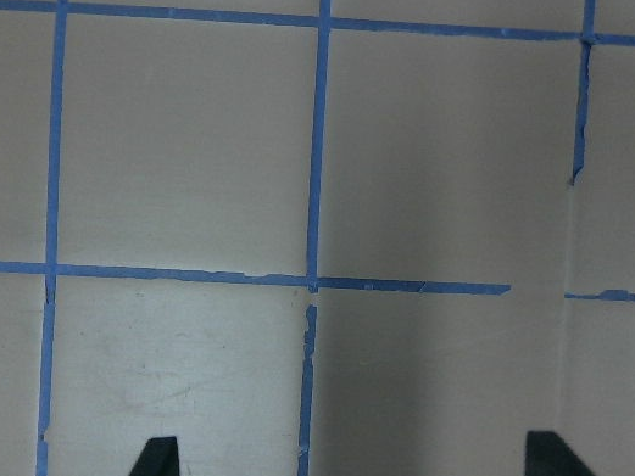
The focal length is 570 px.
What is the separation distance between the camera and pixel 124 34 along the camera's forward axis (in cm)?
51.4

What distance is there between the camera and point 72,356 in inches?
20.25

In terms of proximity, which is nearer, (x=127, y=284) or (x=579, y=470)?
(x=579, y=470)

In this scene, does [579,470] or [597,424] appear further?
[597,424]

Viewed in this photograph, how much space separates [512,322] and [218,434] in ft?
0.962

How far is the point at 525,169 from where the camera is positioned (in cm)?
53.2

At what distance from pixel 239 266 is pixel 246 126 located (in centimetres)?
12.9

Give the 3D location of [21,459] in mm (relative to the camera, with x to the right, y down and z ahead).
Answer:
(-274, 205, 513)

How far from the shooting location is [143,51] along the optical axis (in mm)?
515

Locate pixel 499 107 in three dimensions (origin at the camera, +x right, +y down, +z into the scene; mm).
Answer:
(169, -121, 531)

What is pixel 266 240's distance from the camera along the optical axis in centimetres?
52.2

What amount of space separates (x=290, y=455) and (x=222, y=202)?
24.4 cm

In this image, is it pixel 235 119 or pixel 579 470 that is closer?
pixel 579 470

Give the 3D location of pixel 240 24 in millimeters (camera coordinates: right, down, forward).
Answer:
(-70, -196, 519)

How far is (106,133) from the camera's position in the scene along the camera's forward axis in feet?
1.687

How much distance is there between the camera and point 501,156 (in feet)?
1.743

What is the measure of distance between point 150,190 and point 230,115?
10.1 centimetres

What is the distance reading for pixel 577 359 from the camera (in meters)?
0.536

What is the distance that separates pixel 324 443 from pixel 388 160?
0.889 feet

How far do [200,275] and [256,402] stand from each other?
0.422 feet

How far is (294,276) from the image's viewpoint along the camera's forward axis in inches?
20.59
